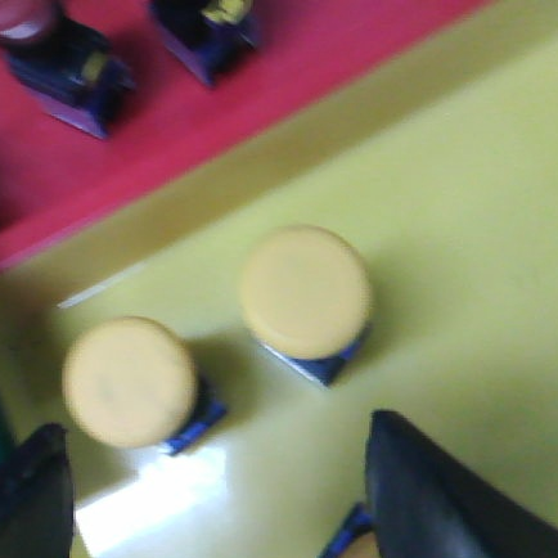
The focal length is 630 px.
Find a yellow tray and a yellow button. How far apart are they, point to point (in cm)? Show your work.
Yellow tray: at (468, 166), depth ≈ 25.8 cm
Yellow button: at (129, 378), depth ≈ 18.2 cm
Difference in the image plane ≈ 14.8 cm
Depth difference = 25.8 − 18.2 = 7.6 cm
Distance = √(difference in the image plane² + depth difference²) = √(14.8² + 7.6²) = 16.6 cm
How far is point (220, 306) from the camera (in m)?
0.261
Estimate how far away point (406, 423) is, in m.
0.109
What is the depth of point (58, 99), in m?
0.258
